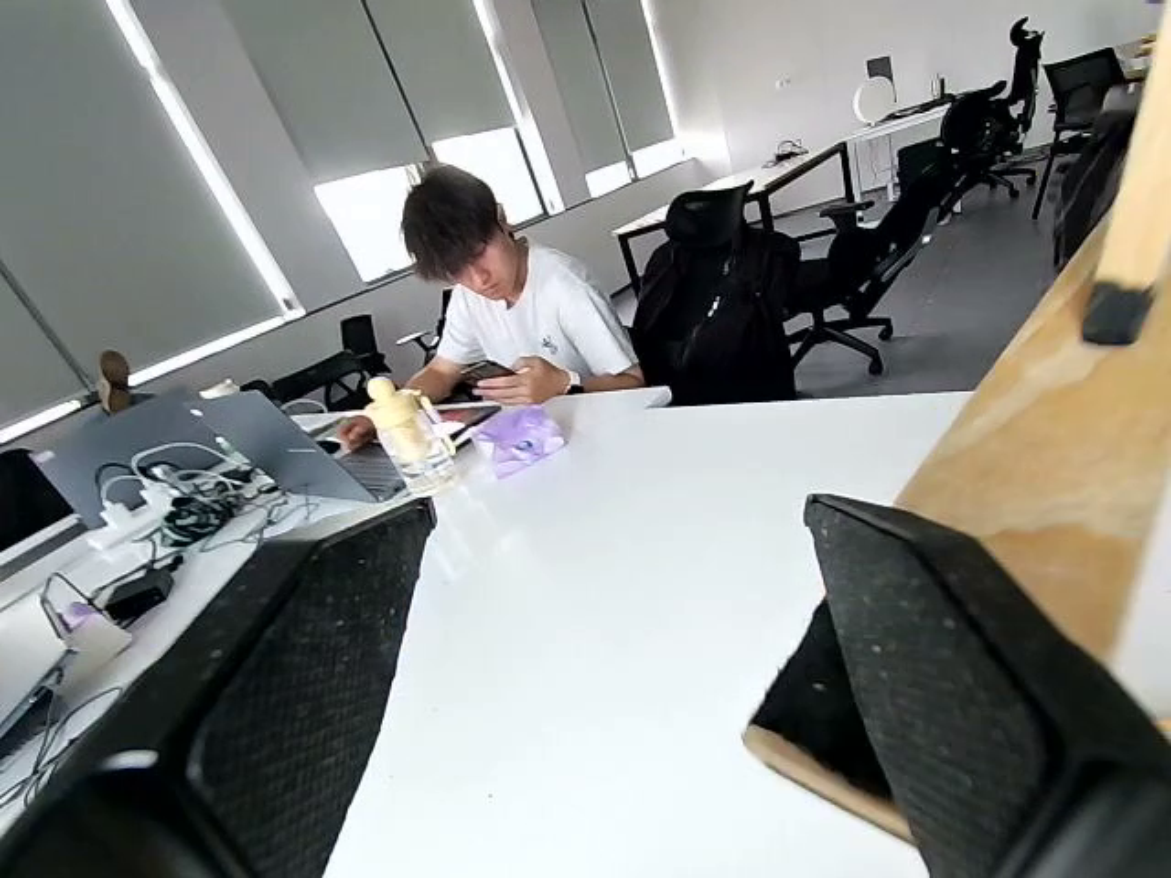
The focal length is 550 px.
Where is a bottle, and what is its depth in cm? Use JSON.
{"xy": [405, 419], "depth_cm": 77.2}
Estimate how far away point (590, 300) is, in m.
1.128
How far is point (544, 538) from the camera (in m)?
0.623
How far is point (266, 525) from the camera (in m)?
0.931
